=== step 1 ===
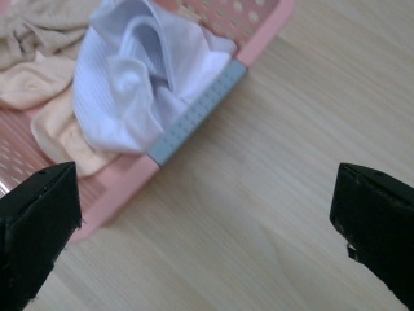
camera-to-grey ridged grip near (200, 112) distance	0.16 m
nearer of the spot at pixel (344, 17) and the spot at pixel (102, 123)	the spot at pixel (102, 123)
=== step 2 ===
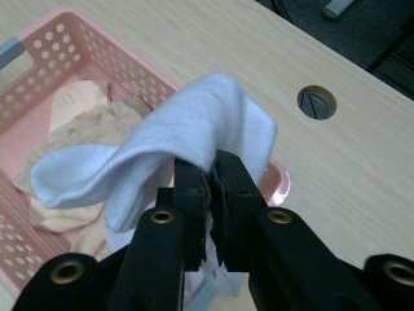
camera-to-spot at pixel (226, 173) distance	0.09 m
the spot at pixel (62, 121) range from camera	0.32 m
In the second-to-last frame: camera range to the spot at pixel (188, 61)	0.22 m
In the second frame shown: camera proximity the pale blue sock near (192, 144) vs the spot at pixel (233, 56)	the pale blue sock near (192, 144)
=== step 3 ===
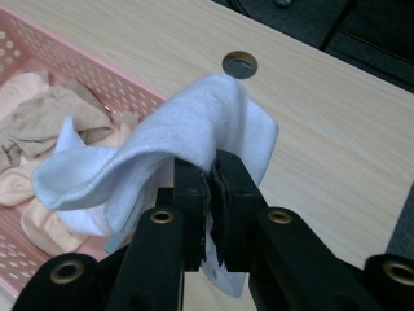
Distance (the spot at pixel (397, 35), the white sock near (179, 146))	1.52 m
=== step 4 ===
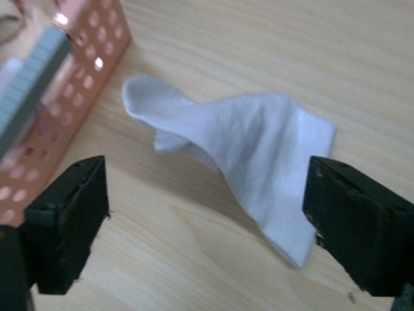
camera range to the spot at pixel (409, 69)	0.21 m
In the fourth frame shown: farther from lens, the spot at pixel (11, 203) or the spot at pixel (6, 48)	the spot at pixel (6, 48)
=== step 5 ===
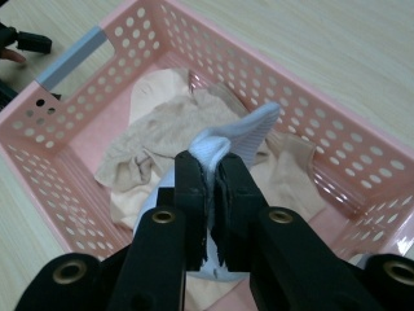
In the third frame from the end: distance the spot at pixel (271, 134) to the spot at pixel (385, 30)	1.43 m
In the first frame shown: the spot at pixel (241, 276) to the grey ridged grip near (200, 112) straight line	0.13 m
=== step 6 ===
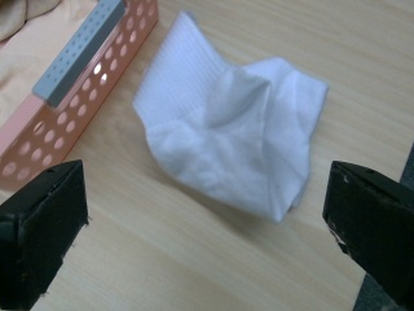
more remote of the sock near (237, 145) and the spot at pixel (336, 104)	the spot at pixel (336, 104)
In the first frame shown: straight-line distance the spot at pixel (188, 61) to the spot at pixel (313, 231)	0.16 m
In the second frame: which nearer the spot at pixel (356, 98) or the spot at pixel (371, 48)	the spot at pixel (356, 98)
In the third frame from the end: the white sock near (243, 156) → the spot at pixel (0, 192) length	0.15 m
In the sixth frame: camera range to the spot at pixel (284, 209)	0.19 m
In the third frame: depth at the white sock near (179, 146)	0.10 m
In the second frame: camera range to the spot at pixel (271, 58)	0.38 m
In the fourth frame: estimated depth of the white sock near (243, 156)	0.18 m
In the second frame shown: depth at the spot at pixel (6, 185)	0.29 m
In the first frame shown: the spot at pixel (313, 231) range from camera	0.23 m
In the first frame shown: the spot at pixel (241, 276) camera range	0.21 m
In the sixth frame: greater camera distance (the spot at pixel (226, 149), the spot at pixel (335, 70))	the spot at pixel (335, 70)
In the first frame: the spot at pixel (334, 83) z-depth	0.27 m
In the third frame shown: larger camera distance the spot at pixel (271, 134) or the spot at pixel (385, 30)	the spot at pixel (385, 30)
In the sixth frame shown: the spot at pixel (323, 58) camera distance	0.25 m
